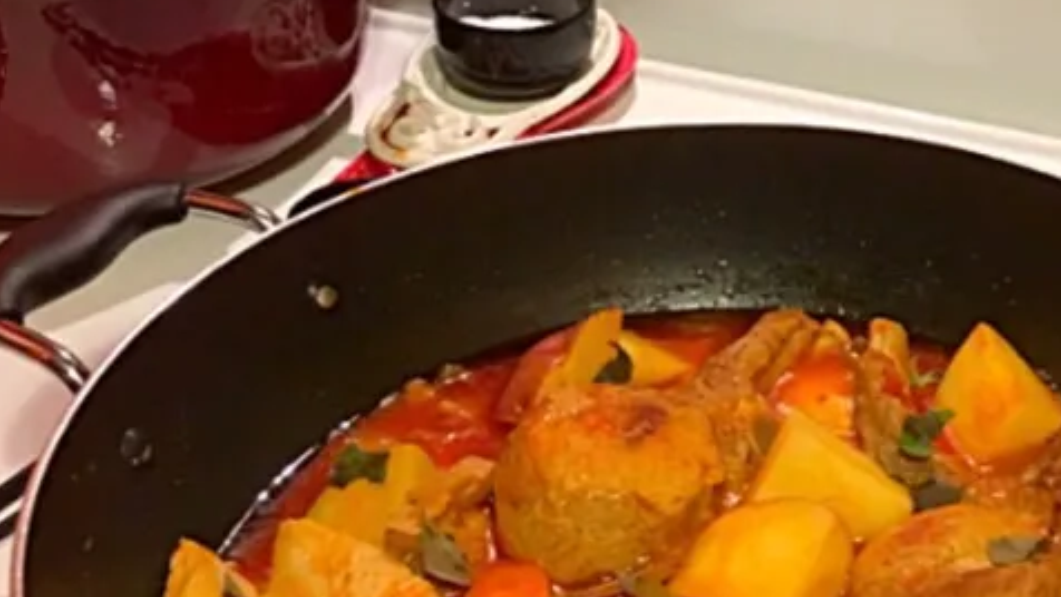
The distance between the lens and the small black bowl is 1.2 m.
